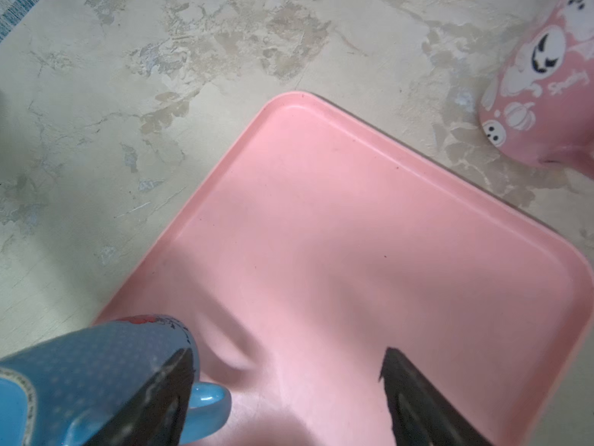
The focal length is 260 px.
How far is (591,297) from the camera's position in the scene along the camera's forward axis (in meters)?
0.162

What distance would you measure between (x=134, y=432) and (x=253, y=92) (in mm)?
259

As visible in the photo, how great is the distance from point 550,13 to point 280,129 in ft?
0.583

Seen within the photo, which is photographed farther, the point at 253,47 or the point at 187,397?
the point at 253,47

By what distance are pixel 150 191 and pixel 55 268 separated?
116mm

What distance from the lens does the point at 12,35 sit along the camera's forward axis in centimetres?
34.9

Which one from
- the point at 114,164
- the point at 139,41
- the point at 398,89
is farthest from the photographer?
the point at 139,41

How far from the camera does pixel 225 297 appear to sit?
0.206 m

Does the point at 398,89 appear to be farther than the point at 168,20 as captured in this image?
No

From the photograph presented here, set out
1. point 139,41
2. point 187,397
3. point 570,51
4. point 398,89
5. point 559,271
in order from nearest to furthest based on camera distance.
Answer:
point 187,397 → point 570,51 → point 559,271 → point 398,89 → point 139,41

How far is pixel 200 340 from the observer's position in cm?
20.1

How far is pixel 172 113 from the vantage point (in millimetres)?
266

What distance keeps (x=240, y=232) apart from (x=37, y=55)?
0.385m

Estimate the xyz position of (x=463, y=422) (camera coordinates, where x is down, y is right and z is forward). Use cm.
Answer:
(4.6, 4.1, 6.5)

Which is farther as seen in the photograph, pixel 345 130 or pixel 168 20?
pixel 168 20

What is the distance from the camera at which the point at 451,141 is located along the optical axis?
212 millimetres

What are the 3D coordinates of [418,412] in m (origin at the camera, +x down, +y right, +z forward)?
(0.049, 0.034, 0.073)

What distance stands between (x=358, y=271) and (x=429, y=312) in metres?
0.052

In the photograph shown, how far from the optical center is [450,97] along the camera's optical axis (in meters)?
0.221

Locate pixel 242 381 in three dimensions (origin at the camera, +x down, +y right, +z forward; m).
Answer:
(0.109, -0.040, 0.189)

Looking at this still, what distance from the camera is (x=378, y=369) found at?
17.8cm

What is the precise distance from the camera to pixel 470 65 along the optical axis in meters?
0.225

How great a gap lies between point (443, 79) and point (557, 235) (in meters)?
0.141
